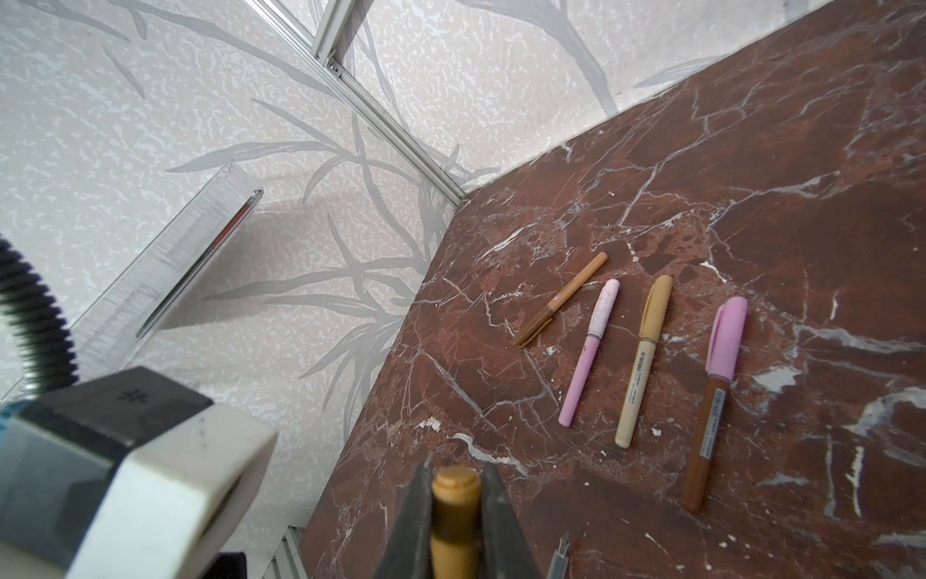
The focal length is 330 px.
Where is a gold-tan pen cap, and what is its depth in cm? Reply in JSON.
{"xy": [657, 302], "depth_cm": 27.5}
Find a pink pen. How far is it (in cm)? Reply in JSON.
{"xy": [609, 292], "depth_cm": 31.6}
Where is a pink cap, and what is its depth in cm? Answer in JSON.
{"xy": [731, 312], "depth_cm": 23.1}
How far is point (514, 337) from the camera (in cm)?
38.5
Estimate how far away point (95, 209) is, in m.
0.464
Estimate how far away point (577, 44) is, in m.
0.468
